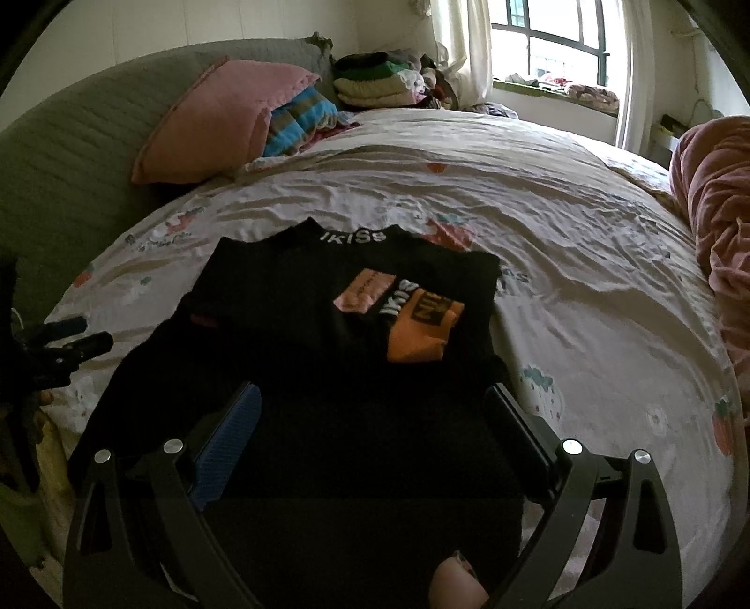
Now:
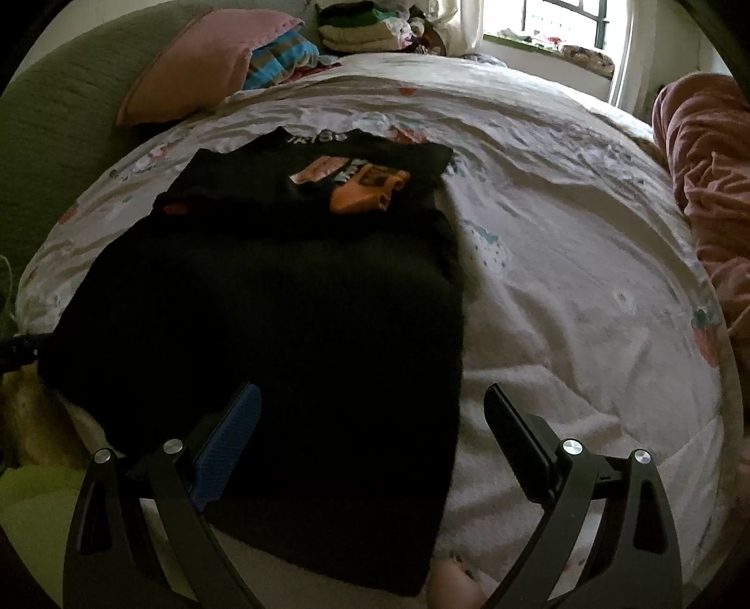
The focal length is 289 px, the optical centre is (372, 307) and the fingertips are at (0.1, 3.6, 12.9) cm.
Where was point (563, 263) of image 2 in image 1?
[607, 395]
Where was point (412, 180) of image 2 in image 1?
[466, 311]
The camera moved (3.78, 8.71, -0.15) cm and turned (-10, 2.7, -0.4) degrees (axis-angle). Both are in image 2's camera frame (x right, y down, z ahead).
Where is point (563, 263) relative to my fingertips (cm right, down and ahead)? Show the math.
Same point in image 1: (607, 395)
Lens distortion: too large to triangulate
Depth ≈ 21.0 cm
Right of the camera ≈ 16.7 cm
Down from the camera ≈ -3.8 cm
From the fingertips = (right, down, depth) − fingertips = (16.7, -3.8, 21.0) − (0.1, 3.6, 12.9) = (16.6, -7.4, 8.1) cm
Between the fingers? no
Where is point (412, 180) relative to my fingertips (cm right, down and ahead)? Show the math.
Same point in image 1: (466, 311)
Lens distortion: too large to triangulate
Depth ≈ 26.9 cm
Right of the camera ≈ 4.0 cm
Down from the camera ≈ -12.8 cm
From the fingertips = (right, down, depth) − fingertips = (4.0, -12.8, 26.9) − (0.1, 3.6, 12.9) = (3.9, -16.4, 14.0) cm
Between the fingers? no
